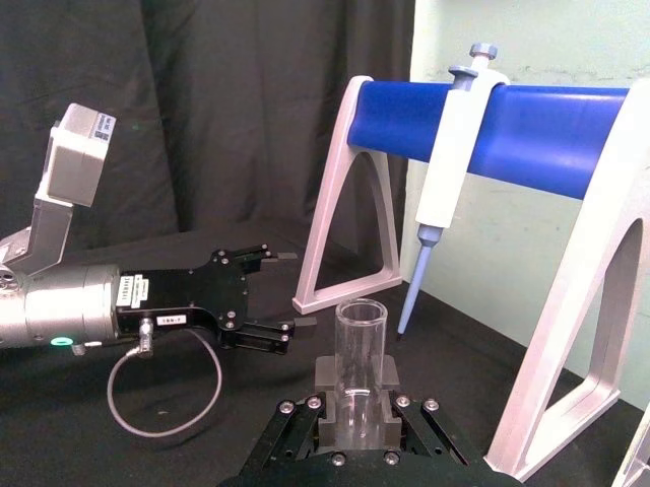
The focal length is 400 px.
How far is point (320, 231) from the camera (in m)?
0.475
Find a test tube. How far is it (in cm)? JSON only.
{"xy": [360, 317], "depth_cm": 14.6}
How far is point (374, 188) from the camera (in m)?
0.510
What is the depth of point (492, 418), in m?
0.361
